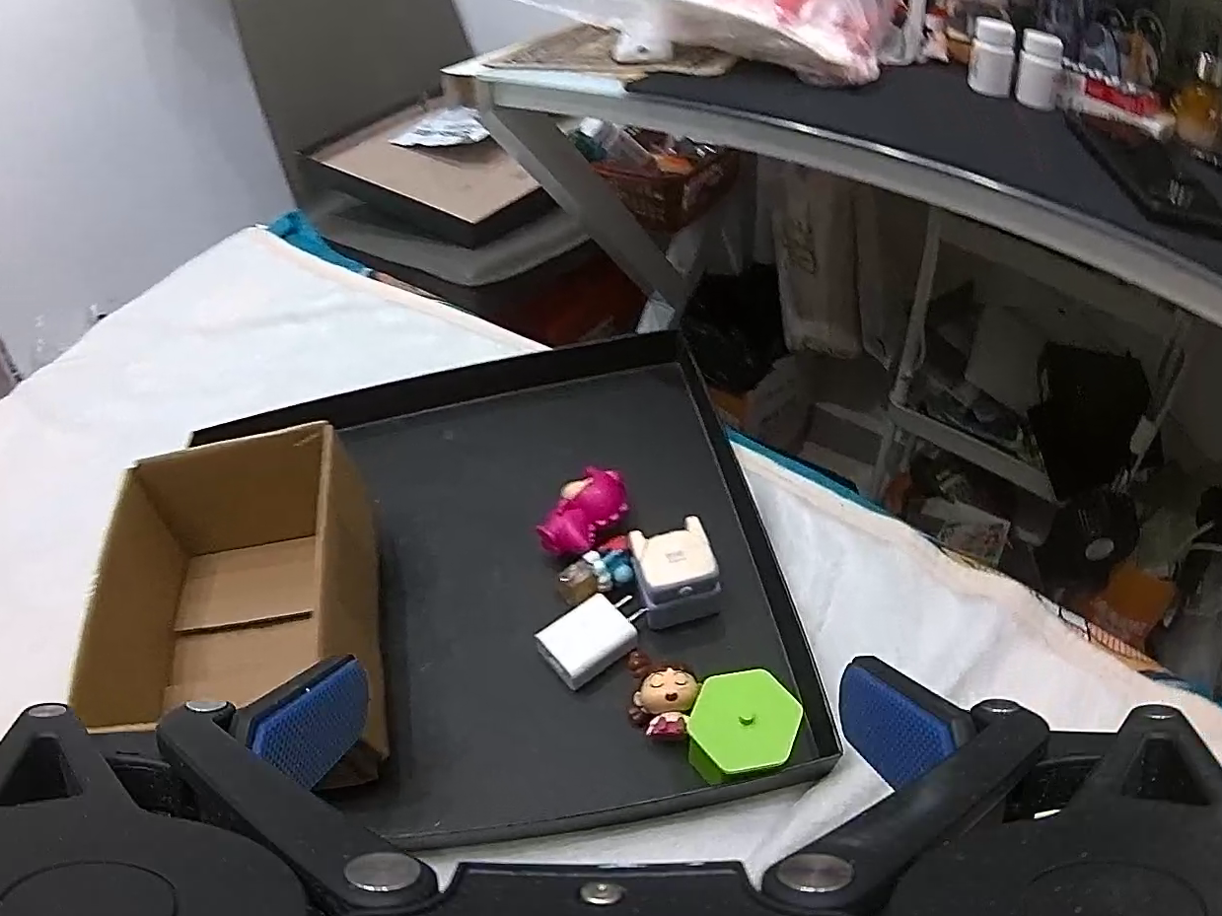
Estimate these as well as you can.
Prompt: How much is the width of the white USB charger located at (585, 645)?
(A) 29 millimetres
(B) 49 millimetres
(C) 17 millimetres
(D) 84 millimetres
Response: (B)

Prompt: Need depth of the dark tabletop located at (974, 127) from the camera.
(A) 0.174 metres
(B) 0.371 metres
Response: (B)

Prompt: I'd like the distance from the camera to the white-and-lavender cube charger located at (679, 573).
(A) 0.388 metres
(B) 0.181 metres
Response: (A)

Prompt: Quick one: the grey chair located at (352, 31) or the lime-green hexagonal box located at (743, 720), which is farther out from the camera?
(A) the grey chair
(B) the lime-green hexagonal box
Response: (A)

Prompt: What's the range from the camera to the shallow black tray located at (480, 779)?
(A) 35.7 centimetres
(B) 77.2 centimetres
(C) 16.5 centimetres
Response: (A)

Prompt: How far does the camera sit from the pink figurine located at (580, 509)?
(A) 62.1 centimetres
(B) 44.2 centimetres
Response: (B)

